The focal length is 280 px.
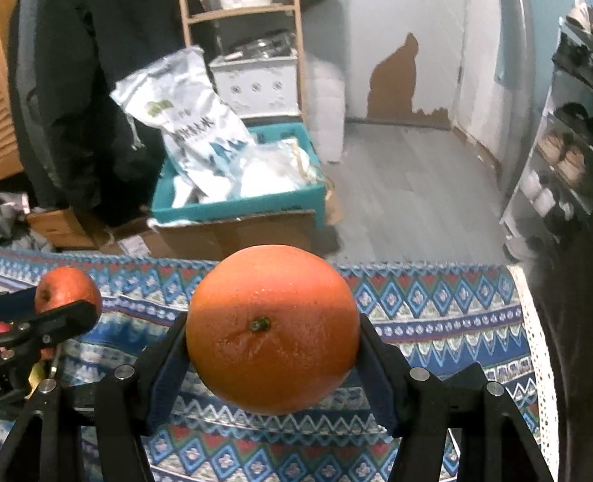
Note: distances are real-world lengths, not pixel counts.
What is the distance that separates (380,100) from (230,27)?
0.993 m

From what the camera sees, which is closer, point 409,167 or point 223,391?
point 223,391

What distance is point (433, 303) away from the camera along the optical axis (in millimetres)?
328

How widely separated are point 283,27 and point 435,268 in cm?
90.0

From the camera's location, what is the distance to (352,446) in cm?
23.5

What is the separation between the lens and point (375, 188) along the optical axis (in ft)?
3.611

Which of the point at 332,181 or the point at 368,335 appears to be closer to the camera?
the point at 368,335

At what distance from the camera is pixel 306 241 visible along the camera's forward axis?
0.646m

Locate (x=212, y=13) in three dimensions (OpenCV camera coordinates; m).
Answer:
(-0.195, -0.580, 0.514)

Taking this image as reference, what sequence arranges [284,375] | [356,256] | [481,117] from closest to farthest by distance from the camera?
[284,375]
[356,256]
[481,117]

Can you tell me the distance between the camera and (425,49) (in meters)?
1.171

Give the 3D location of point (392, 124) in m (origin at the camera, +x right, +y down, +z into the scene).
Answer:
(0.590, -0.697, 1.530)

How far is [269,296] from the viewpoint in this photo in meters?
0.085

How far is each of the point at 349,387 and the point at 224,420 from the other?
0.144 metres

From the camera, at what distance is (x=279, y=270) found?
91 mm

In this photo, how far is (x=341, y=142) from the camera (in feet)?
3.757

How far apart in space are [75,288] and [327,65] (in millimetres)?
1051

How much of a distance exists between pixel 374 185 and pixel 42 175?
1182mm

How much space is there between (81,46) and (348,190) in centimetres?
101.8

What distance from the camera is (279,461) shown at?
0.226 meters

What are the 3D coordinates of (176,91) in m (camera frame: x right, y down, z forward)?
(-0.251, -0.326, 0.506)

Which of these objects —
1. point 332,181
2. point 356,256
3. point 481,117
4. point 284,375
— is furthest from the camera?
point 481,117

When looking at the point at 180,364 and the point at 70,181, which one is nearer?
the point at 180,364
